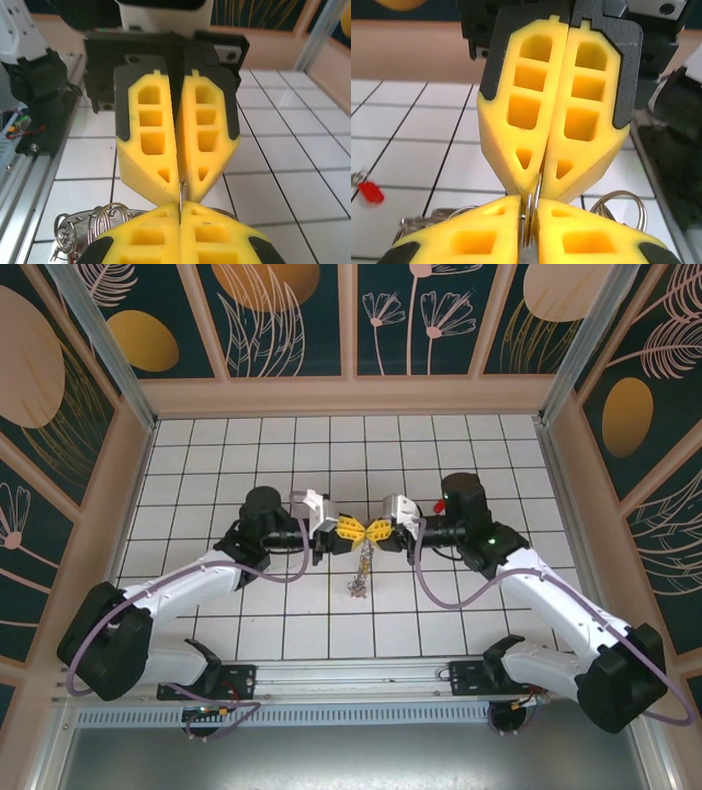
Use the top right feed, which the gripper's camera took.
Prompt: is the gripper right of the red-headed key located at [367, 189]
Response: Yes.

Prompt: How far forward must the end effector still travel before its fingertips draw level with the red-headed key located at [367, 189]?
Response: Around 23.1 centimeters forward.

